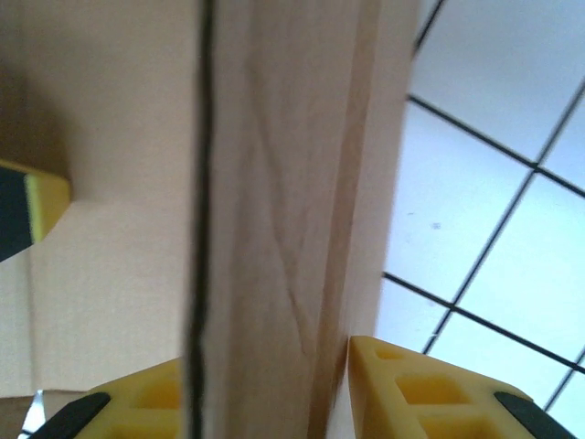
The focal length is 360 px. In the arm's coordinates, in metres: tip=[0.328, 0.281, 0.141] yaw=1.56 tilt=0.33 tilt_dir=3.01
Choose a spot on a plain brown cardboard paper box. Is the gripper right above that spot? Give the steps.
Plain brown cardboard paper box: at (101, 70)
Where the gripper would land: (289, 252)
Offset right in the picture: about -0.102 m
Offset up in the picture: about 0.106 m
Picture right, in the arm's axes = (cos(yaw), sin(yaw)) = (cos(1.56), sin(1.56)) = (0.011, 1.000)
Picture up, in the arm's axes = (-sin(yaw), cos(yaw)) = (-1.000, 0.011)
Move = offset right * picture right + offset up * picture up = -0.102 * (0.011, 1.000) + 0.106 * (-1.000, 0.011) = (-0.107, -0.101) m
Goal = tip + move = (0.328, 0.281) + (-0.107, -0.101) = (0.221, 0.180) m
Distance to move = sqrt((-0.107)^2 + (-0.101)^2) = 0.147 m
Lined up (within 0.02 m)? 0.147 >= 0.02, so no
